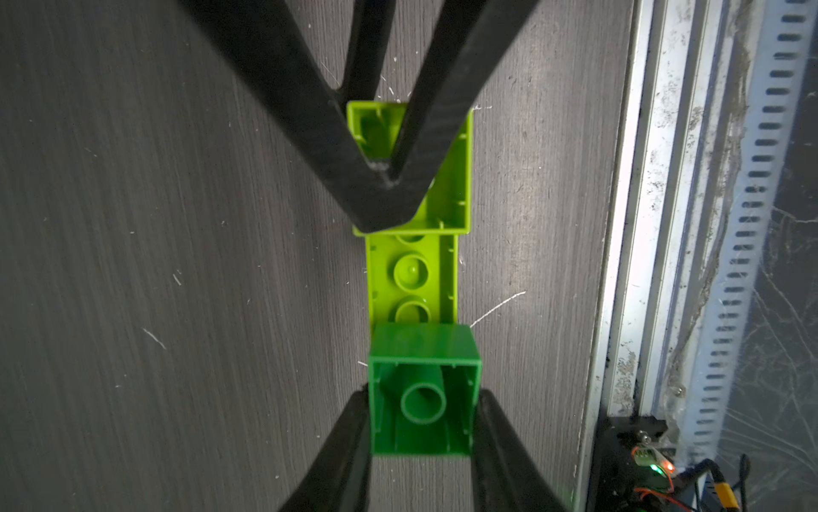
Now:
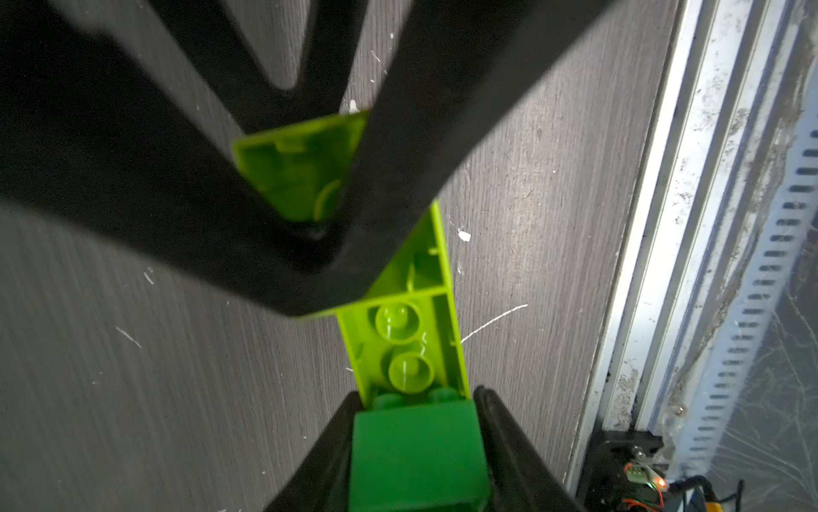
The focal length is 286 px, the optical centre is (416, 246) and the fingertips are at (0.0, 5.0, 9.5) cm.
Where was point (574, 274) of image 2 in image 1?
[566, 261]
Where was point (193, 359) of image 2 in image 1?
[214, 358]
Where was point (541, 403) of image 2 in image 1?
[545, 391]
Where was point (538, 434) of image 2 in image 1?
[545, 424]
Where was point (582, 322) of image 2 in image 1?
[577, 306]
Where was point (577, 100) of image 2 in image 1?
[554, 106]
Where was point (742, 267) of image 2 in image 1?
[717, 247]
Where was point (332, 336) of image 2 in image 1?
[345, 329]
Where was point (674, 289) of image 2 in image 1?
[659, 271]
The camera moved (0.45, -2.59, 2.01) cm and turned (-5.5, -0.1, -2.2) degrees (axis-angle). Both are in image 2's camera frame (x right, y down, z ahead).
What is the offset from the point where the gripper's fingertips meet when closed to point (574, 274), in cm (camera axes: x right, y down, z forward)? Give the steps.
Match in image 1: (566, 261)
Lens distortion: small
Corrected for the turn = (566, 261) rotated by (5.5, 0.1, 2.2) degrees = (566, 239)
Disparity in y = 239 - 274 = -35 px
Pixels from centre = 239 - 246 = -7 px
Depth = (focal length * move down - pixels from centre * move ahead) / disparity = (286 * (-2.59) - (-7) * 2.01) / (-35) = (-740.74 - (-14.07)) / (-35) = -726.67 / (-35) = 20.8 cm
Right of the camera = (x - centre x) * depth / focal length = (574 - 416) * 20.8 / 286 = 11.5 cm
Down from the camera = (y - centre y) * depth / focal length = (274 - 246) * 20.8 / 286 = 2.0 cm
From the fingertips = (right, down, depth) - fingertips = (11.5, 2.0, 20.8) - (0.0, 5.0, 9.5) = (11.5, -3.0, 11.3) cm
Would closing now pinch that exact spot? no
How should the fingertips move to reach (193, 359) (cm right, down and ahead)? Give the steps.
Match in image 1: (214, 358)
Lens distortion: small
Corrected for the turn = (214, 358) rotated by (5.5, 0.1, 2.2) degrees = (217, 320)
Disparity in y = 320 - 359 = -39 px
Pixels from centre = 320 - 246 = 74 px
Depth = (focal length * move down - pixels from centre * move ahead) / disparity = (286 * (-2.59) - 74 * 2.01) / (-39) = (-740.74 - 148.74) / (-39) = -889.48 / (-39) = 22.8 cm
Right of the camera ≈ -17.8 cm
Down from the camera ≈ 8.4 cm
From the fingertips = (right, down, depth) - fingertips = (-17.8, 8.4, 22.8) - (0.0, 5.0, 9.5) = (-17.8, 3.4, 13.3) cm
Would closing now pinch that exact spot? no
